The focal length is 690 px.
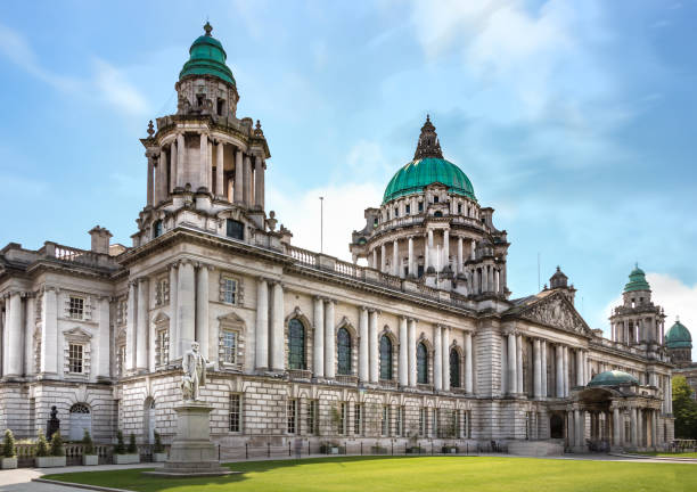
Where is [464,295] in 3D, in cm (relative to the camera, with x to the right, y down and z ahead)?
(1172, 502, 6950)

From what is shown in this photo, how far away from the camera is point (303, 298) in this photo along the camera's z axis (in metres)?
51.9

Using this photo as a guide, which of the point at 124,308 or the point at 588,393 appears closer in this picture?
the point at 124,308

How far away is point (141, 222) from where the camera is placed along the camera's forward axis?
166ft

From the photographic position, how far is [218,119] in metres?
50.1

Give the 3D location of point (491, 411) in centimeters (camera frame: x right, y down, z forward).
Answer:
(1368, 1586, 6562)

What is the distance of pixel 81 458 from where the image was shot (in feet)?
125

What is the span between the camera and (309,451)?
4797 cm

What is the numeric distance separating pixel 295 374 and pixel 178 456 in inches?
843

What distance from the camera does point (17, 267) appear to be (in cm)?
4941

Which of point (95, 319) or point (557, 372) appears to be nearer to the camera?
point (95, 319)

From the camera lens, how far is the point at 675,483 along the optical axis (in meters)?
27.9

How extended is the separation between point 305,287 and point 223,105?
598 inches

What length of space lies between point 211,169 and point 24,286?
52.5 ft

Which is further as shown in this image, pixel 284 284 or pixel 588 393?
pixel 588 393

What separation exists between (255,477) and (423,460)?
17105mm

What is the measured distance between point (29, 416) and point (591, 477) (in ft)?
121

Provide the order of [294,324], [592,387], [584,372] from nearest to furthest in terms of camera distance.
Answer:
[294,324] < [592,387] < [584,372]

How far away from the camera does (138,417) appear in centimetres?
4459

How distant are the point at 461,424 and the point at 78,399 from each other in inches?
1353

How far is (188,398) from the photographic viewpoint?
100 ft

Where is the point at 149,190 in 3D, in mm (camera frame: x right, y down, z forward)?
(-14986, -4165, 51688)

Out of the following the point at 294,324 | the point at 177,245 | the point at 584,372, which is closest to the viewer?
the point at 177,245
